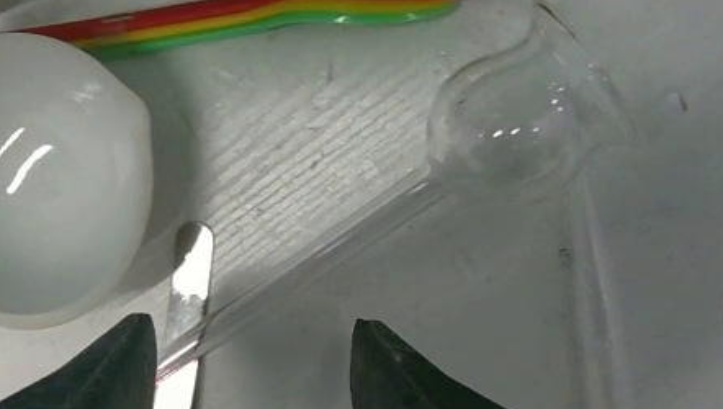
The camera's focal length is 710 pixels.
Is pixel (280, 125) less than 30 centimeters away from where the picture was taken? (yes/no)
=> Yes.
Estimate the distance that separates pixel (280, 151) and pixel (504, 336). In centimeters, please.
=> 6 centimeters.
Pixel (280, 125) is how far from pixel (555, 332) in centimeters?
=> 8 centimeters.
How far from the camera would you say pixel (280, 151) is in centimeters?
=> 16 centimeters.
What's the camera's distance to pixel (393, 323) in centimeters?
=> 16 centimeters.
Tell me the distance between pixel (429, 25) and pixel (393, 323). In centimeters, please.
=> 7 centimeters.
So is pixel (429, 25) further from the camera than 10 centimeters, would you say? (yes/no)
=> Yes.
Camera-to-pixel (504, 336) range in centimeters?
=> 16 centimeters.
